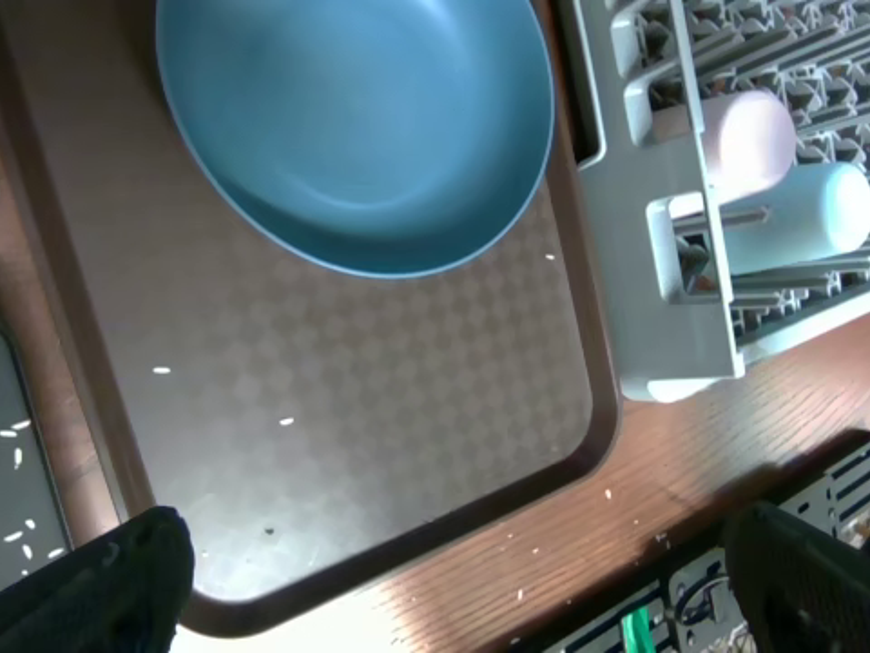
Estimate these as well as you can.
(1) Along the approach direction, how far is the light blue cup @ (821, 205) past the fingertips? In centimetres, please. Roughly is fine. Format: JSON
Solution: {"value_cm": 28}
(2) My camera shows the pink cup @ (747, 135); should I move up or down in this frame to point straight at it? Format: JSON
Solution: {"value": "up"}
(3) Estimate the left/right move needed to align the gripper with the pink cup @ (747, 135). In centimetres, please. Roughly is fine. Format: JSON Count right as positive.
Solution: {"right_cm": 16}
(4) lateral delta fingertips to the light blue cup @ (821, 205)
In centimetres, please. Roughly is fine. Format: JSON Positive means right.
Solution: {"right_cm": 22}
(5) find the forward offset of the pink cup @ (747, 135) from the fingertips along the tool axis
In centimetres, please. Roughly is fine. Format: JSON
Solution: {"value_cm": 27}
